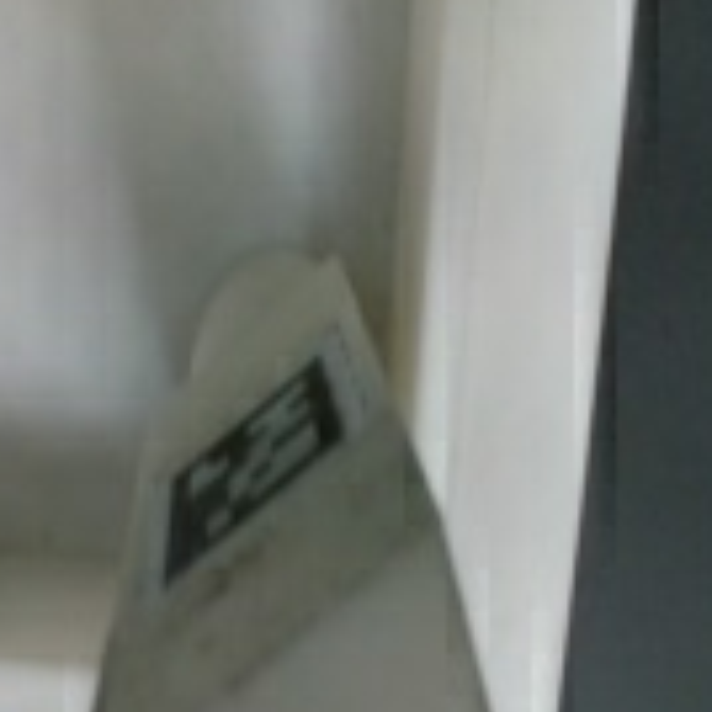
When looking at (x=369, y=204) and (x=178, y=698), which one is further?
(x=369, y=204)

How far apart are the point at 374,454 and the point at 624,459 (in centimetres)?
10.2

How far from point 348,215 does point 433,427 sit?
1.22 inches

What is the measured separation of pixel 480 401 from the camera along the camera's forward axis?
130mm

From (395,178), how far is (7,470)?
75mm

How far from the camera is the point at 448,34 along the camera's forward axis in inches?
4.84

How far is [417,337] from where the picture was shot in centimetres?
13.0

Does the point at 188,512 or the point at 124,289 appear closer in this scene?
the point at 188,512

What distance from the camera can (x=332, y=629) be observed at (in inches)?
2.47

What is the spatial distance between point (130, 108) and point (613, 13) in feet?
0.25

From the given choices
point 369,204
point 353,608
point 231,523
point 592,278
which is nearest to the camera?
point 353,608

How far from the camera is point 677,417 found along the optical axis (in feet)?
0.55

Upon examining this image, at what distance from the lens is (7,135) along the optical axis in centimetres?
13.9

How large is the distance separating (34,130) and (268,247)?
0.04 m

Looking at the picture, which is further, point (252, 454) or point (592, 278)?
point (592, 278)

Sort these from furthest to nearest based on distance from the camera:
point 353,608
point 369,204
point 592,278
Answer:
point 369,204
point 592,278
point 353,608

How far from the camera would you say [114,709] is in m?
0.07

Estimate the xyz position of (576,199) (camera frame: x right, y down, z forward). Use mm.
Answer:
(32, -13, 127)

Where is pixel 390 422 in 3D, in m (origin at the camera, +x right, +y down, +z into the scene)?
(0.003, 0.004, 0.080)

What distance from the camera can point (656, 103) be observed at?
0.519 ft

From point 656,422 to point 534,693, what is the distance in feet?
0.15

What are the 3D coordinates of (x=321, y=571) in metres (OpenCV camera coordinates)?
(-0.003, 0.010, 0.068)

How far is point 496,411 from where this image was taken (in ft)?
0.43
